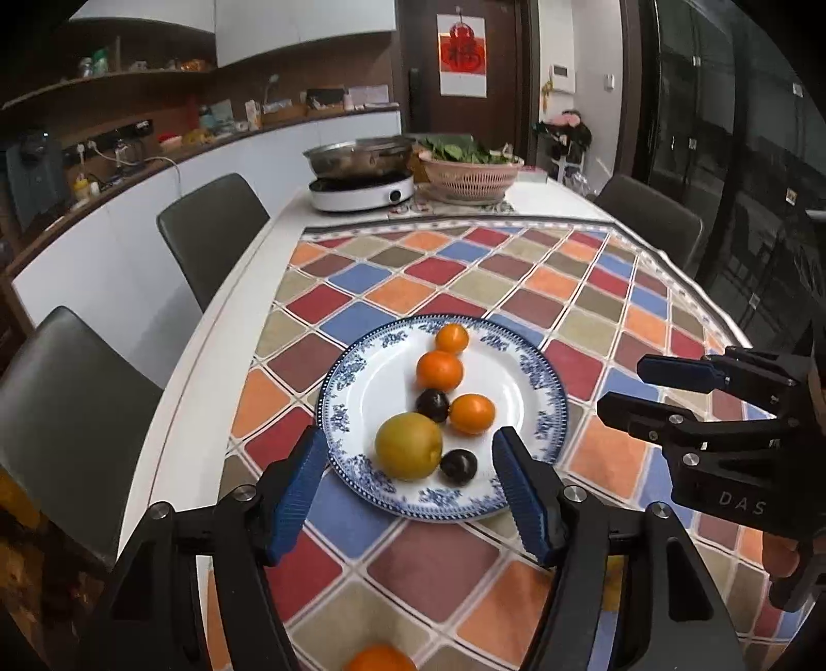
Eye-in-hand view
Operator: What's the z-distance of the steel pot at (374, 157) from the camera (centimeters)?
Robot: approx. 54.7 centimetres
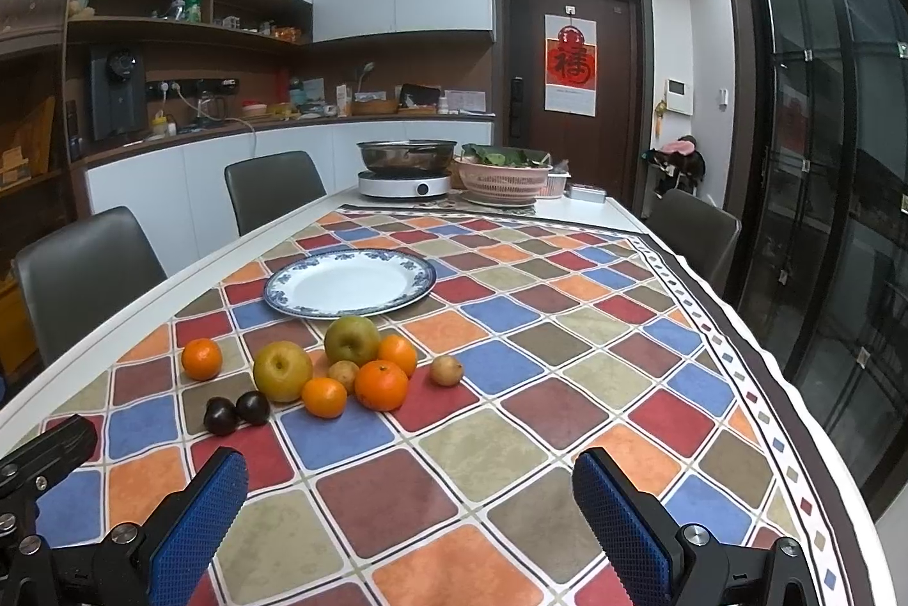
Operator: What's the z-distance of the small orange at (381, 384) from the camera (centimeters)?
Robot: approx. 28.5 centimetres
